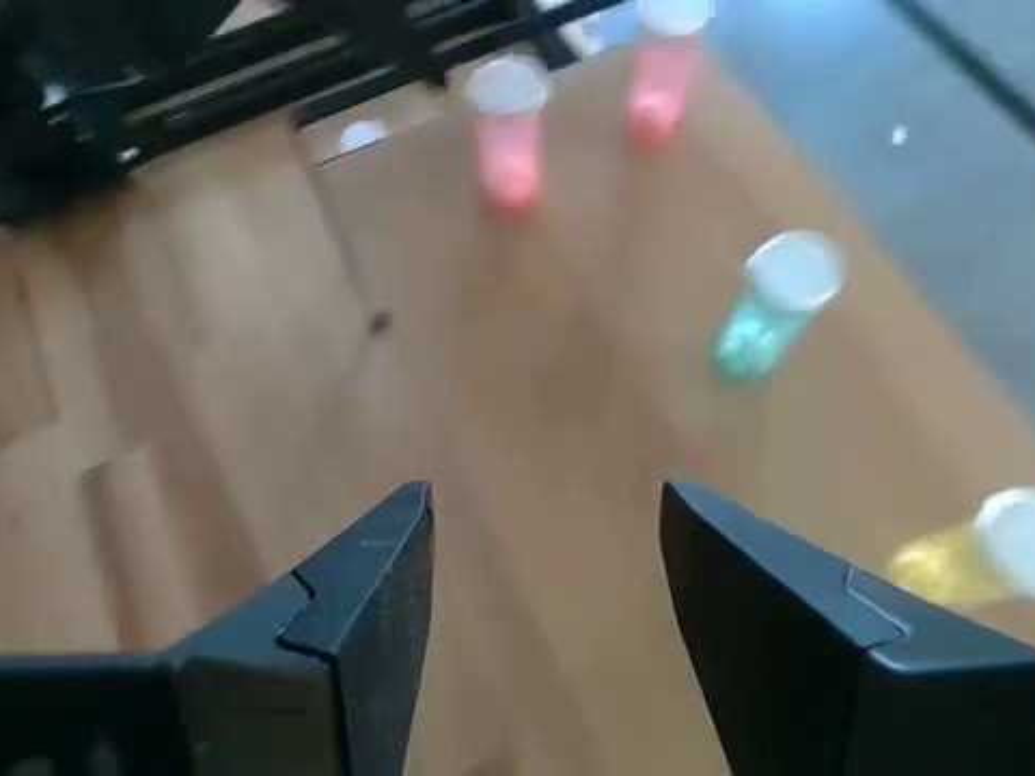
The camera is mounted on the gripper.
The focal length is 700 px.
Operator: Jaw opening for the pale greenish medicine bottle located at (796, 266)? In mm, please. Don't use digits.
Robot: Twenty-three millimetres
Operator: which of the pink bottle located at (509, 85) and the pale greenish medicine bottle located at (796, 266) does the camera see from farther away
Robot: The pink bottle
